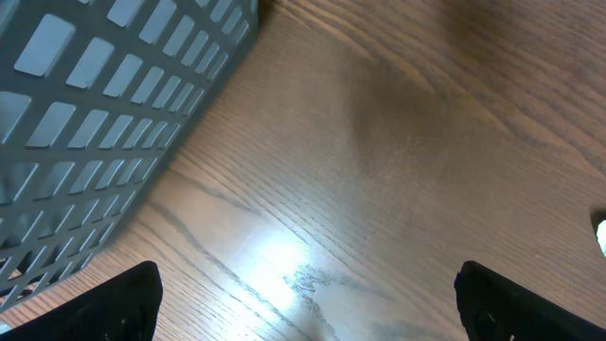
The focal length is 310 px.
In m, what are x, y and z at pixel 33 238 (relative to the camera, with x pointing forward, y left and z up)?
(0.186, 0.166, -0.041)

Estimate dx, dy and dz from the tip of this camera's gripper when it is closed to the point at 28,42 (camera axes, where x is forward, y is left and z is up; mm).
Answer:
(27, 110, 85)

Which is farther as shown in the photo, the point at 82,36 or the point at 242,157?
the point at 242,157

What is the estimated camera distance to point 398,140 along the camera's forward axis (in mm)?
284

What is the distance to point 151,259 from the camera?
32.1 cm

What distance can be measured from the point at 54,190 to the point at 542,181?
363mm

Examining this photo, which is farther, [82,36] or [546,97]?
[546,97]

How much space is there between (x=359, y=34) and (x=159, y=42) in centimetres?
18.4

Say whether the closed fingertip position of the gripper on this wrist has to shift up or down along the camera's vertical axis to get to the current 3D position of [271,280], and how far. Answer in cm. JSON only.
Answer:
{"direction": "down", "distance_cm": 7.4}

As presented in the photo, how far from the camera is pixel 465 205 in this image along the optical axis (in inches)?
10.81

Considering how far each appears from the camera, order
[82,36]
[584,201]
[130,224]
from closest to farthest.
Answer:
[82,36] < [584,201] < [130,224]

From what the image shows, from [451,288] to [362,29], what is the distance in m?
0.252

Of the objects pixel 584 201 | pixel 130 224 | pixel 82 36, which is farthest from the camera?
pixel 130 224

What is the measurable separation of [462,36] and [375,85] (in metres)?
0.088

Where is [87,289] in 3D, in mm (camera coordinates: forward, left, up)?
(333, 238, -129)

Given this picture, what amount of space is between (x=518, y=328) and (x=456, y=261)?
23.5cm

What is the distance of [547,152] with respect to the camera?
264 mm

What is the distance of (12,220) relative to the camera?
0.162 metres

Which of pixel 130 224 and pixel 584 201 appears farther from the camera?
pixel 130 224

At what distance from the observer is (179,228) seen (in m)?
0.316

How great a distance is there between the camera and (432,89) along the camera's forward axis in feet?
0.916

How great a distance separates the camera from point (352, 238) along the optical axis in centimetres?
28.9

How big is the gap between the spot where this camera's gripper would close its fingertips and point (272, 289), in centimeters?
22.4

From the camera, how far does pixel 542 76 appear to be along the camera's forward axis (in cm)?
26.5

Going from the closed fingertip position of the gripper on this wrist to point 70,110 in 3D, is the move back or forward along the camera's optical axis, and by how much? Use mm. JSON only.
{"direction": "forward", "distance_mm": 60}

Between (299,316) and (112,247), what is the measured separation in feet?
0.699

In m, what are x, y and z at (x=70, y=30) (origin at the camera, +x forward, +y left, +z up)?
(0.131, 0.101, 0.060)
